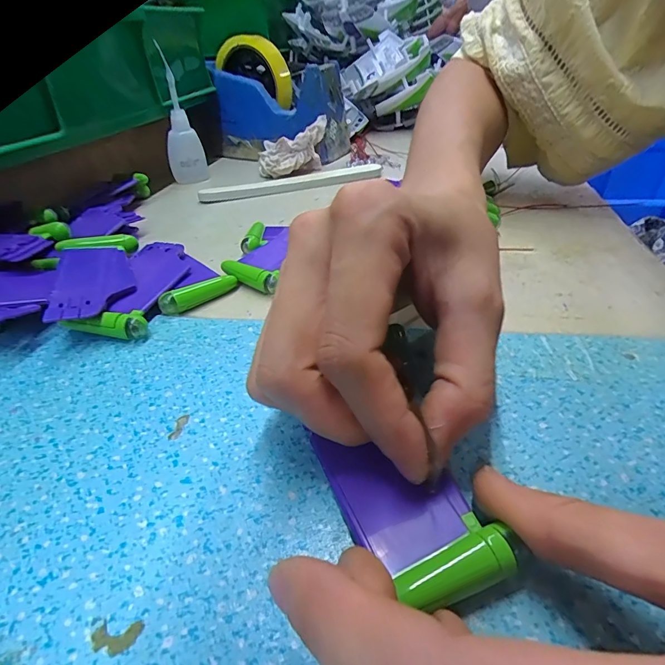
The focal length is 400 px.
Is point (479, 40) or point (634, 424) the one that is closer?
point (634, 424)

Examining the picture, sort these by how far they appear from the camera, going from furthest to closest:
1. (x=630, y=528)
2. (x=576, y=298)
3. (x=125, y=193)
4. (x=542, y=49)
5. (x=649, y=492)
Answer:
(x=125, y=193) → (x=542, y=49) → (x=576, y=298) → (x=649, y=492) → (x=630, y=528)

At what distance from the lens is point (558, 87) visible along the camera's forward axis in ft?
0.818

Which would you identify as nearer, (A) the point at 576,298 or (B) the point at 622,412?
(B) the point at 622,412

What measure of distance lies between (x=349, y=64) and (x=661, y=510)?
658 millimetres

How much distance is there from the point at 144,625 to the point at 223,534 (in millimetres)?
27

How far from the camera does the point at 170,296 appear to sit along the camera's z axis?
210mm

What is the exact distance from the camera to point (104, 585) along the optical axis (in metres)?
0.109

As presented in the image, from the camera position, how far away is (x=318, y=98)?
414 millimetres

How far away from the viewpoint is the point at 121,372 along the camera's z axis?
17.9cm

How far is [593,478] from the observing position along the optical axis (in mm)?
127

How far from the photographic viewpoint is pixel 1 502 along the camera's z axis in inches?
5.11

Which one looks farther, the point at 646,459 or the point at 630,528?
the point at 646,459

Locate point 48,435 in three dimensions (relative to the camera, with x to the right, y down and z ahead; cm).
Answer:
(-10.8, 3.9, 15.1)

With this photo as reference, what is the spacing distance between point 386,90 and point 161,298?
47.7cm

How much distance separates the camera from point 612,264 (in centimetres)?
23.6

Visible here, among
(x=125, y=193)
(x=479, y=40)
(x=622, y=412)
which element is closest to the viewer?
(x=622, y=412)

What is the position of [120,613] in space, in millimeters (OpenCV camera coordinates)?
(-56, 73, 104)

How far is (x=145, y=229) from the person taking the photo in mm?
307

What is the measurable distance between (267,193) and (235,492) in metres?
0.301

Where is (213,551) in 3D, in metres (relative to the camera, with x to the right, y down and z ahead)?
(-0.035, 0.064, 0.116)

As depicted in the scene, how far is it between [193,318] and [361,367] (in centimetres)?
13.4

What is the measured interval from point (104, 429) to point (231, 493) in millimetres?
62
